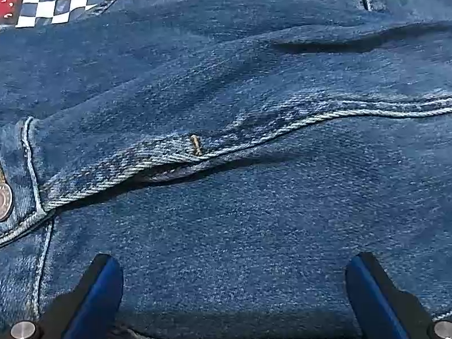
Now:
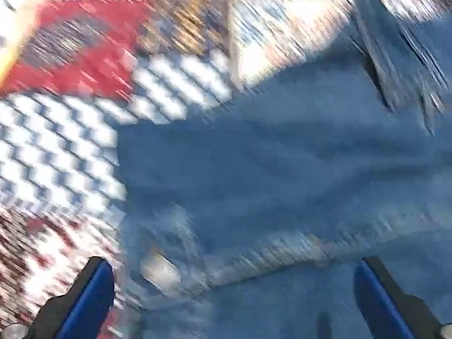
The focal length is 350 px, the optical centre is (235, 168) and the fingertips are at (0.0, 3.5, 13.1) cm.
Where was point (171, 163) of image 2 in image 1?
[34, 69]
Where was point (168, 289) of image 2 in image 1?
[3, 221]
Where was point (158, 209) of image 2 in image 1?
[8, 125]
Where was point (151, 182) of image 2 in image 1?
[8, 95]
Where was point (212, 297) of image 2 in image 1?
[53, 226]
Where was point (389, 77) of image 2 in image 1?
out of view
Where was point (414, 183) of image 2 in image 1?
[346, 63]
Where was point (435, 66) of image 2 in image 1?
out of view
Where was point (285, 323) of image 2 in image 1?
[155, 257]
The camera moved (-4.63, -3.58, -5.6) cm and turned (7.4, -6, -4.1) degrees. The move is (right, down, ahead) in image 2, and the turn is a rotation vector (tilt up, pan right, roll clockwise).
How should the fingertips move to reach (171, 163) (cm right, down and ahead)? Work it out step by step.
In image 1: (34, 69)
Lens distortion: too large to triangulate
Depth ≈ 23.9 cm
Right of the camera = (x − centre x) × depth / focal length = (171 − 235) × 23.9 / 350 = -4.4 cm
Down from the camera = (y − centre y) × depth / focal length = (163 − 168) × 23.9 / 350 = -0.3 cm
Offset = (right, down, depth) − fingertips = (-4.4, -0.3, 23.9) − (0.0, 3.5, 13.1) = (-4.4, -3.8, 10.8) cm
Would the fingertips close on that exact spot? no
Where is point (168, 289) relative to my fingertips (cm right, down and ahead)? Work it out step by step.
In image 1: (3, 221)
Lens distortion: too large to triangulate
Depth ≈ 18.6 cm
Right of the camera ≈ -3.7 cm
Down from the camera ≈ 6.8 cm
Offset = (right, down, depth) − fingertips = (-3.7, 6.8, 18.6) − (0.0, 3.5, 13.1) = (-3.7, 3.3, 5.5) cm
Would the fingertips close on that exact spot? no
